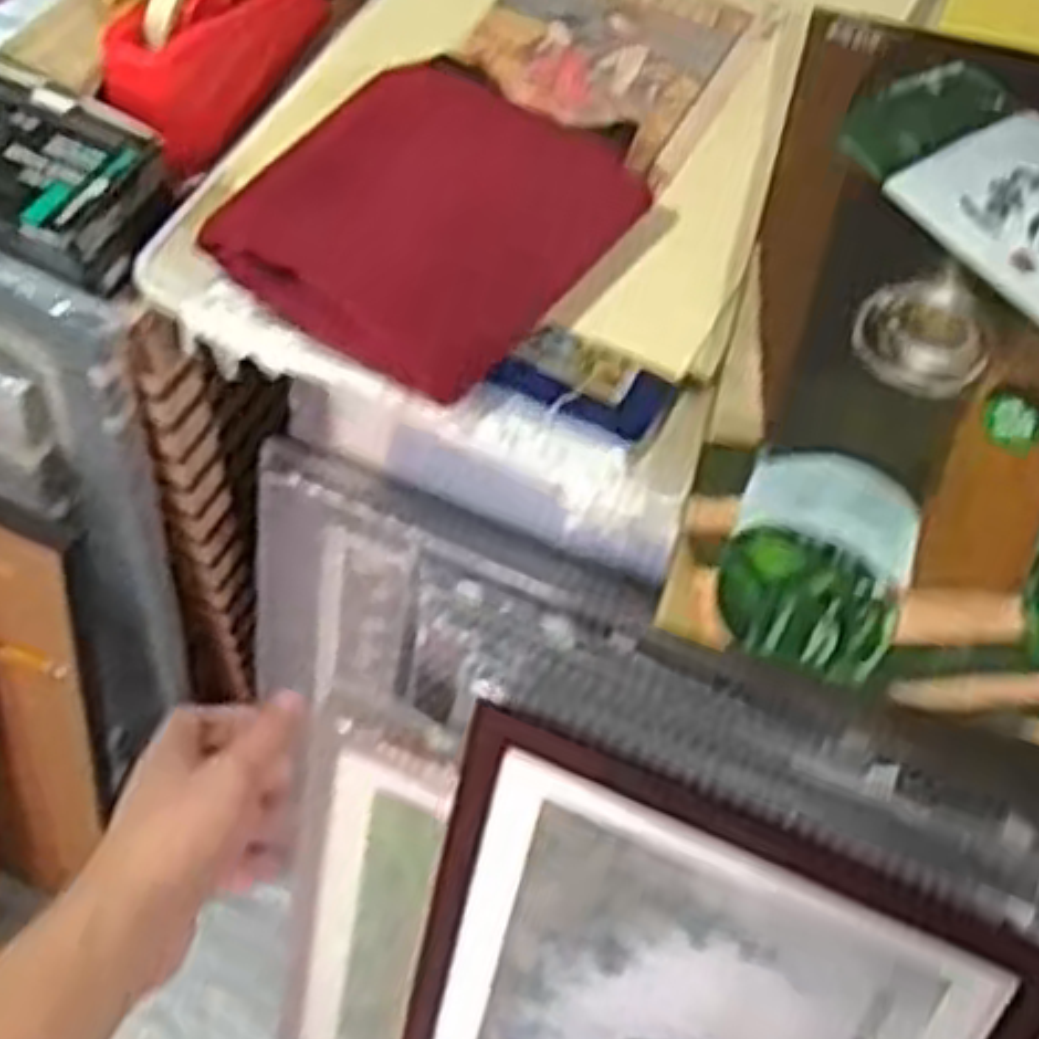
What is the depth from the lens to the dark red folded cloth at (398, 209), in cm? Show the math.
Edges: (537, 111), (311, 340)
Physical span parallel to the image plane ≈ 19.8 cm
Apparent span = √((537 − 311)² + (340 − 111)²) = 322 px
Focal length ≈ 1460 px
Distance = focal length × physical span / apparent span = 1460 × 19.8 / 322 = 89.8 cm
